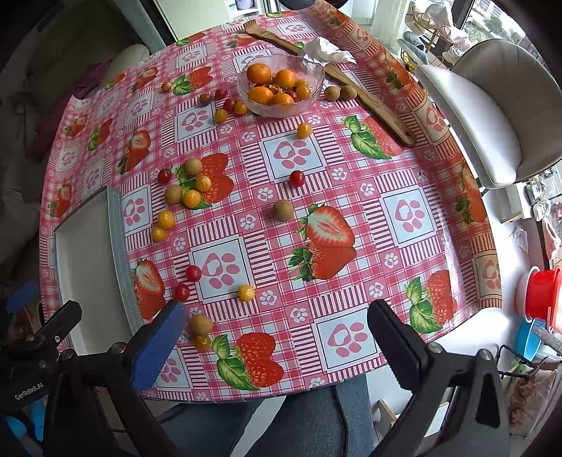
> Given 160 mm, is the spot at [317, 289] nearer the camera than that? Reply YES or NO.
NO.
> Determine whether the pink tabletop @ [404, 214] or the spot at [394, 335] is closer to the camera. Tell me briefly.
The spot at [394, 335], by the look of it.
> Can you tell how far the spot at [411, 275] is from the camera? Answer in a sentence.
The spot at [411, 275] sits about 231 mm away.
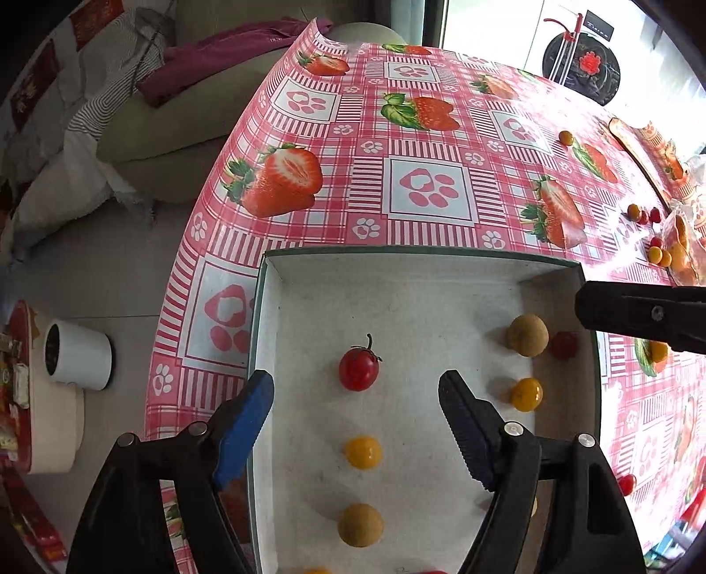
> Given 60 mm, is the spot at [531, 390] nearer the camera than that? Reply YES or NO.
NO.
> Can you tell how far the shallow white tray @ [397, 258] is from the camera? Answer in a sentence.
The shallow white tray @ [397, 258] sits about 153 mm away.
